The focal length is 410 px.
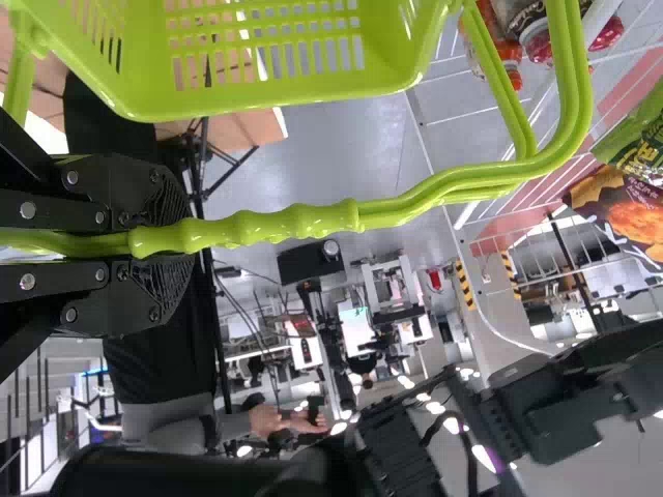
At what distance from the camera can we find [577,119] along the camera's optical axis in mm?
170

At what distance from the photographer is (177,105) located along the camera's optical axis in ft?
1.011

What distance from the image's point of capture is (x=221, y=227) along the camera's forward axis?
15.8 cm

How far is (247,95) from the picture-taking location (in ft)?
1.029

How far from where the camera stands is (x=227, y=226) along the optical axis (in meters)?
0.158

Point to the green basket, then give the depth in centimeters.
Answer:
[281, 98], 31.3 centimeters

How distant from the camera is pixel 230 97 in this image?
12.37 inches

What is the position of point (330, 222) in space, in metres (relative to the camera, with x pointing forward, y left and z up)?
(0.163, 0.000, 0.009)

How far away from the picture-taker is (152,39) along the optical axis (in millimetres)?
304

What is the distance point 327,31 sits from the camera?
0.329 m

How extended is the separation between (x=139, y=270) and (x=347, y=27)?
0.265 metres

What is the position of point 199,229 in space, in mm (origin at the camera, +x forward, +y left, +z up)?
(156, 50, 6)
